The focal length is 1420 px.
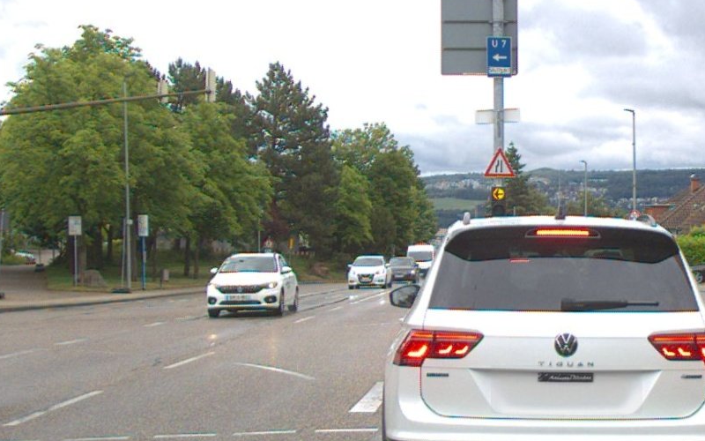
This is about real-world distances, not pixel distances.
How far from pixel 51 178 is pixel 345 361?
2098 inches

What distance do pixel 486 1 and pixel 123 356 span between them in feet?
58.7

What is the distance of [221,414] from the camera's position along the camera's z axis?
1373cm

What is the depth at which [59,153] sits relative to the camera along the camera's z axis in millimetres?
62214

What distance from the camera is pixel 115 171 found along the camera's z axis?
200 ft

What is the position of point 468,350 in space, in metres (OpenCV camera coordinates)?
(0.54, 0.59, 6.71)

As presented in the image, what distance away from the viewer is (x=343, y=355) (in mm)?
20632

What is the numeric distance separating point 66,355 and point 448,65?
17.1m

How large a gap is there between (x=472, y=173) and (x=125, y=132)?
29.7 metres

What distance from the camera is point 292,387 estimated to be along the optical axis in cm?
1629

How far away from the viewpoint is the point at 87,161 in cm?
6204

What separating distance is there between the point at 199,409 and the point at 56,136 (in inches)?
1916

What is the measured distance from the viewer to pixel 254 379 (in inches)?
673

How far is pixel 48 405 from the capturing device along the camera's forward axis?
50.4 ft

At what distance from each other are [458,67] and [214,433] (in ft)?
83.9

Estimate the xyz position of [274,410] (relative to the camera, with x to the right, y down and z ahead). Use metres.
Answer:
(-0.74, 1.74, 13.88)

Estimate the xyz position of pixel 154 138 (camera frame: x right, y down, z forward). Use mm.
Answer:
(-9107, -3592, 68383)

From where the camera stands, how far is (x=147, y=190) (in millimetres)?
68840
